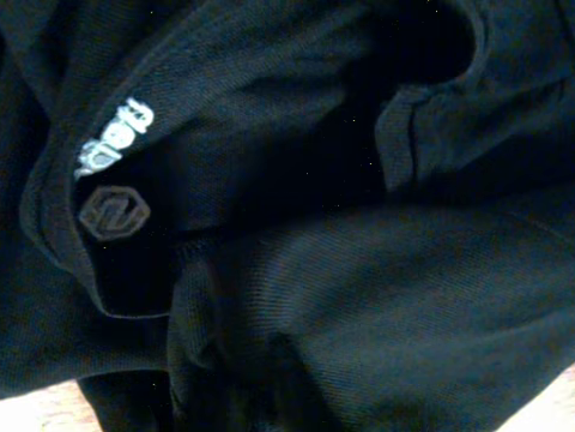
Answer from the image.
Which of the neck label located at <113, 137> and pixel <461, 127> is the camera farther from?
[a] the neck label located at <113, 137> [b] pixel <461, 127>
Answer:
b
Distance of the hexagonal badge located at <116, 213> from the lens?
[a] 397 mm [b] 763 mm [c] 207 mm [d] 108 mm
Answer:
d
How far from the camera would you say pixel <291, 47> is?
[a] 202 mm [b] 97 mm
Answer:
b
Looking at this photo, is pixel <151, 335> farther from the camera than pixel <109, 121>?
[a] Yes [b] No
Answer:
a
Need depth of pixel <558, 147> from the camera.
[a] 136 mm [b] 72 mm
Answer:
a
